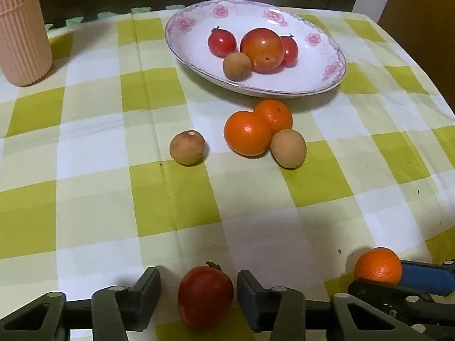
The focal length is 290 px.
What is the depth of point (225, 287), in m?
0.140
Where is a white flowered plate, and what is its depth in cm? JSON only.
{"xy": [186, 62], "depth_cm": 20.9}
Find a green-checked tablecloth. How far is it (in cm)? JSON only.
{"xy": [163, 212], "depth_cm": 18.7}
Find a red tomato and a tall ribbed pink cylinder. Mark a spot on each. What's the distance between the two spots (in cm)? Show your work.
Red tomato: pixel (205, 298), depth ≈ 13.6 cm
Tall ribbed pink cylinder: pixel (6, 12), depth ≈ 15.5 cm
Offset across the image ≈ 26.6 cm
Depth offset = 15.5 − 13.6 = 1.9 cm
Straight-line distance = √(offset across the image² + depth offset²) = √(26.6² + 1.9²) = 26.7 cm
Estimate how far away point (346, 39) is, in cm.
30.6
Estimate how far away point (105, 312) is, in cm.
8.5
